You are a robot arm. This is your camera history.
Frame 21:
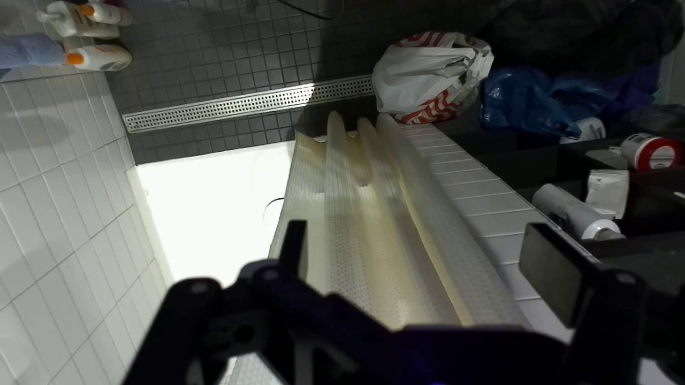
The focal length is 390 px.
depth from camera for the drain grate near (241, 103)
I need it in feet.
Around 4.8 ft.
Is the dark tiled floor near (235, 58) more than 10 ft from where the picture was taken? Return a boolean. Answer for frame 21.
False
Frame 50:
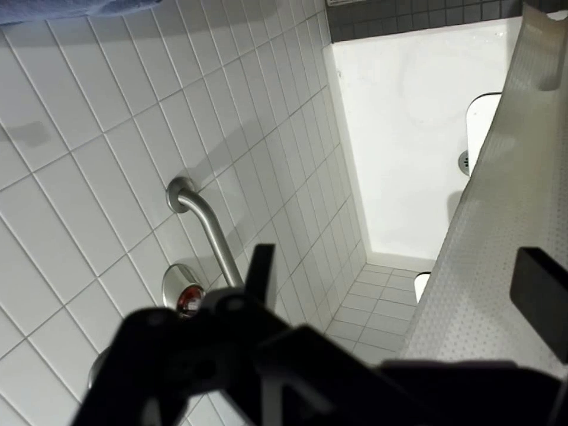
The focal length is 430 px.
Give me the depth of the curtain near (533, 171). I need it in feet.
Around 1.6 ft.
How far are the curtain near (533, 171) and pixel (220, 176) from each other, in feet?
Around 2.5 ft.
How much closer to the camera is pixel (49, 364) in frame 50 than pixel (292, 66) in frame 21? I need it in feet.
2.2 ft.
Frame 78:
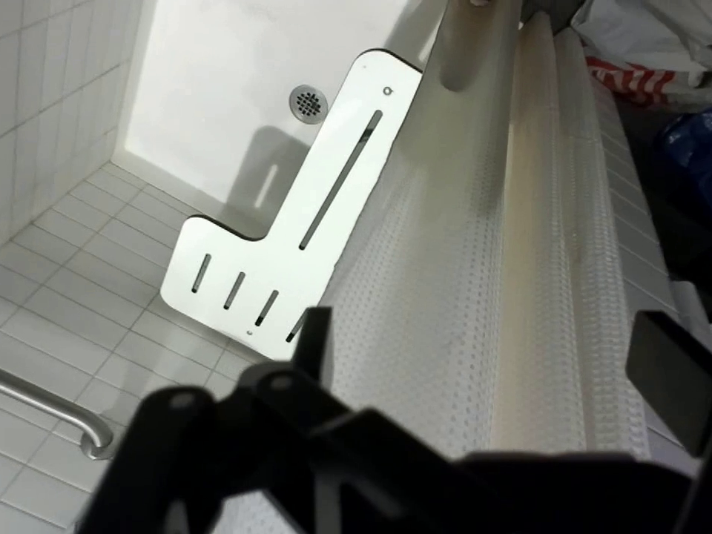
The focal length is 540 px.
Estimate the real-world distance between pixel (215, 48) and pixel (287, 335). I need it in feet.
Around 2.7 ft.
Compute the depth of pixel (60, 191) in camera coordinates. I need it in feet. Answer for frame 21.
Around 3.6 ft.
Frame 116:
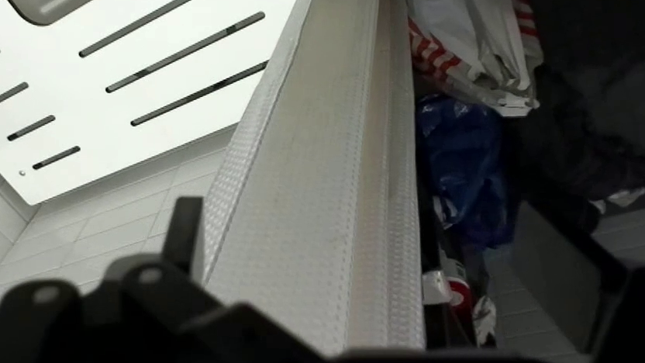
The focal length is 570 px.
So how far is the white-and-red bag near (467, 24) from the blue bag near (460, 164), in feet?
Around 1.2 ft.
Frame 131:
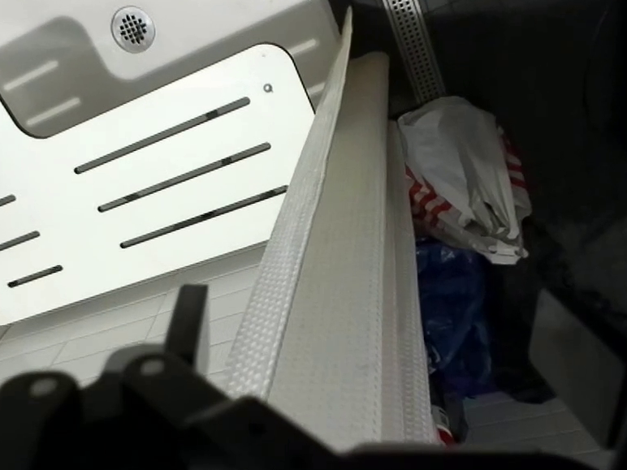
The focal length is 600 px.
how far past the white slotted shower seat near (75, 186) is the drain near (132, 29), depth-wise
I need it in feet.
Around 1.1 ft.
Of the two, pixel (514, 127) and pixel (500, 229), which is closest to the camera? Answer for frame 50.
Pixel (500, 229).
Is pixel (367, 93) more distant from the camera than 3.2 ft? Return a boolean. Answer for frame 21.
True
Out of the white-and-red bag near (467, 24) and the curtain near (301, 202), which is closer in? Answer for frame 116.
The curtain.
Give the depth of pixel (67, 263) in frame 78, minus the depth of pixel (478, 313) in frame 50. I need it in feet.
3.6 ft.
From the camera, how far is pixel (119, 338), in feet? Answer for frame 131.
Around 3.9 ft.
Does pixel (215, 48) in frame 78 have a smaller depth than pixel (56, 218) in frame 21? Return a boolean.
False
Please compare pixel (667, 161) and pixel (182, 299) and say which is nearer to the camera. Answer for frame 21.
Pixel (182, 299).
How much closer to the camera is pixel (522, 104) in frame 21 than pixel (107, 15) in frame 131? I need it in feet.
0.7 ft.
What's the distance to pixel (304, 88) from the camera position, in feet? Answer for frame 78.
Around 5.1 ft.
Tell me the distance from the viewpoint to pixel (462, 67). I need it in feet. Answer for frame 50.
Around 4.5 ft.
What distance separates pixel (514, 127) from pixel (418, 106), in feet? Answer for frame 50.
Around 3.2 ft.
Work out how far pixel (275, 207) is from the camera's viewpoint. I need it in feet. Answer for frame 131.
Around 3.8 ft.
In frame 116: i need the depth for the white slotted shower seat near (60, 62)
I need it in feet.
Around 3.7 ft.
